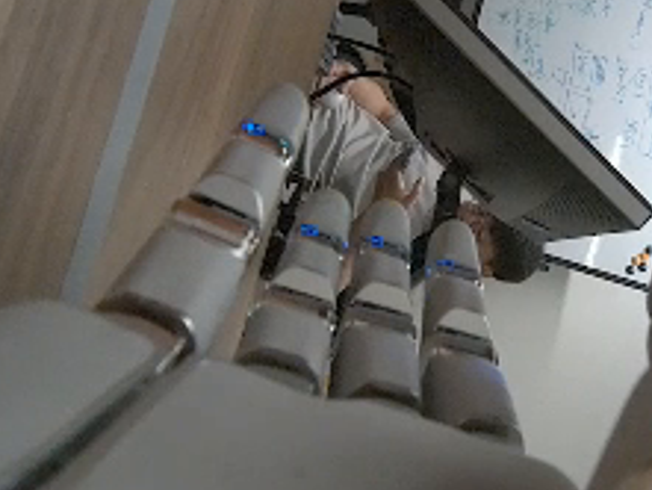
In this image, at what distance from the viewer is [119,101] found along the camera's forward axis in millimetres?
259

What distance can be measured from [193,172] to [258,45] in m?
0.084

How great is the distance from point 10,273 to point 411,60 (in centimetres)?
57.0

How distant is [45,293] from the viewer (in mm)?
249

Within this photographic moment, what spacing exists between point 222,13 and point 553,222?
510 mm

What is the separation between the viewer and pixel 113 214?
27.8 cm

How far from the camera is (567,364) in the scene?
2209 millimetres

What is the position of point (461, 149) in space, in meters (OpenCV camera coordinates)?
(0.165, -0.107, 0.775)

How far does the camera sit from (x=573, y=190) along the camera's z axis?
2.077 ft

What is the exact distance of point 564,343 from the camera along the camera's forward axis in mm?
2215

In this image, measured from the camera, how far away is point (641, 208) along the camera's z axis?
1.914 feet

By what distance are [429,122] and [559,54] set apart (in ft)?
4.675

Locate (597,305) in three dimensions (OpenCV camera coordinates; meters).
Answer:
(0.978, 0.205, 2.207)

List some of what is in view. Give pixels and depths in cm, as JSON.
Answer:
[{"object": "whiteboard", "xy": [606, 54], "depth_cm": 198.5}]

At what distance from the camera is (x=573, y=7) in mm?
2010
